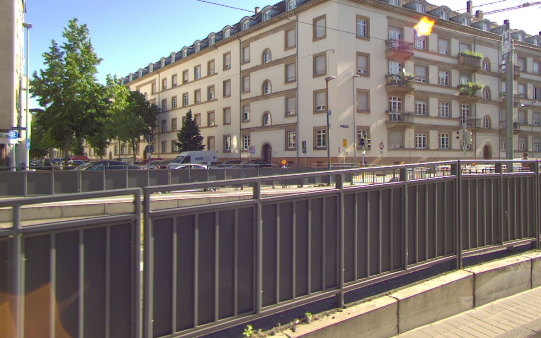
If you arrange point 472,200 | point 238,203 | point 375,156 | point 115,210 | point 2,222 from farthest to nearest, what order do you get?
point 375,156
point 238,203
point 115,210
point 2,222
point 472,200

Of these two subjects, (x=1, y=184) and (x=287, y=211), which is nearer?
(x=287, y=211)

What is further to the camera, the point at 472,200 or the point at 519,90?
the point at 519,90

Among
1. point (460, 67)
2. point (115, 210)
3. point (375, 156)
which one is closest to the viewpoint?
point (115, 210)

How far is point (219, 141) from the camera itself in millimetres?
46202

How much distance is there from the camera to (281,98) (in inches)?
1472

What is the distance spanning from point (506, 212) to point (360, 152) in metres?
25.2

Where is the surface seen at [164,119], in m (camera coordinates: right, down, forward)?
(-16.62, -7.44, 59.04)

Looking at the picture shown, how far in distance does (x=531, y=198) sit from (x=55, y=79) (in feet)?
119

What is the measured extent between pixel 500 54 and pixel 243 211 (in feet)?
23.0

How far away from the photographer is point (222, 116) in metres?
45.7

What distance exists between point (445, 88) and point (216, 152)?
26656 millimetres

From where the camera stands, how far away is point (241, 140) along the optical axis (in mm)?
42924

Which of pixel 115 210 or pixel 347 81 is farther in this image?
pixel 347 81

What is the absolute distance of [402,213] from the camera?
3221 mm

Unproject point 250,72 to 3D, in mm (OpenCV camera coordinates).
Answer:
(-2233, -10134, 41216)

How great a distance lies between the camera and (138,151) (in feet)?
220

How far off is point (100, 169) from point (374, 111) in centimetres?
2738

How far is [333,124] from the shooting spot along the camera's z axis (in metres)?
32.5

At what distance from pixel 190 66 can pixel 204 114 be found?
777cm

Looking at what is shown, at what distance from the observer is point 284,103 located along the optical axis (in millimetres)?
37203

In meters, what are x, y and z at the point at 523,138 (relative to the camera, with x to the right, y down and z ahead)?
(31.50, -3.70, 47.79)

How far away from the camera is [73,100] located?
1312 inches
